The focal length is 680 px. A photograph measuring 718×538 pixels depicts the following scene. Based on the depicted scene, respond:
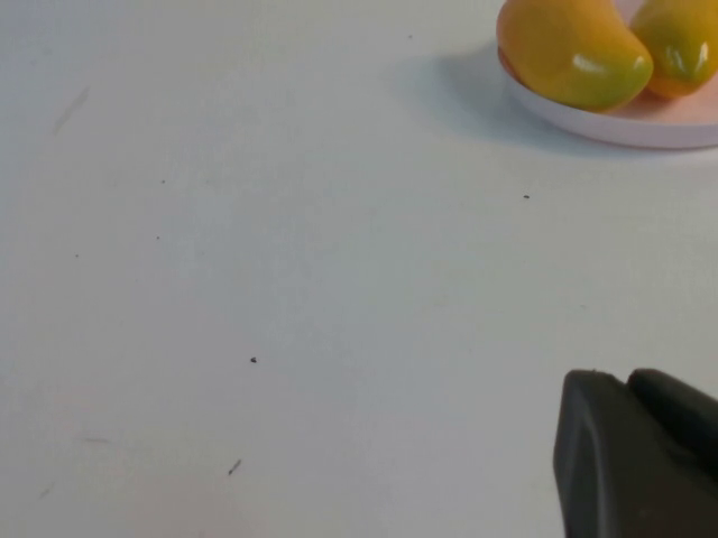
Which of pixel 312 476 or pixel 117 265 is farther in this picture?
pixel 117 265

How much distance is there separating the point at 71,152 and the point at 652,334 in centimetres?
29.9

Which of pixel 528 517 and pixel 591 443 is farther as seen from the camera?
pixel 528 517

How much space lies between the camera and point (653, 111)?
350 millimetres

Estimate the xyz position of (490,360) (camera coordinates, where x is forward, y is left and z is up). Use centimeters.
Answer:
(23.9, -4.8, -2.9)

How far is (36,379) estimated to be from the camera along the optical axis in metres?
0.252

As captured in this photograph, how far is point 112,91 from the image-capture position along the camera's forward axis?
0.417m

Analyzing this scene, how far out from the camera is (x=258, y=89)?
0.406 m

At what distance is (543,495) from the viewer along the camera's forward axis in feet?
0.660

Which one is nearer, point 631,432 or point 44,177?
point 631,432

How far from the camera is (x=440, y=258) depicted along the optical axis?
280mm

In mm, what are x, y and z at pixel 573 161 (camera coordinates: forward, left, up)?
(321, -103, 55)

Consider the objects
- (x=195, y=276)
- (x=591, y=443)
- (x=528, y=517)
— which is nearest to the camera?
(x=591, y=443)

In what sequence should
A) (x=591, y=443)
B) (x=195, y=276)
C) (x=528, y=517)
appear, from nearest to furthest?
1. (x=591, y=443)
2. (x=528, y=517)
3. (x=195, y=276)

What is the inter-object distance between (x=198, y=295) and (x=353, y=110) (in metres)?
0.154

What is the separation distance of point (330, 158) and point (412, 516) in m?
0.196

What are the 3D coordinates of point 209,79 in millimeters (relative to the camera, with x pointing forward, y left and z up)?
(420, 90, 123)

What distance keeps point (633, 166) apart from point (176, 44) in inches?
12.17

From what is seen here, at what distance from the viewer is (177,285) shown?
28.3cm

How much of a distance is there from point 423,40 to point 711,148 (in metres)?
0.186

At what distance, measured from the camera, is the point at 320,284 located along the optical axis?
0.276 metres

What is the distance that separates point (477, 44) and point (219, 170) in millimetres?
187

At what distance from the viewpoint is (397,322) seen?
256 millimetres
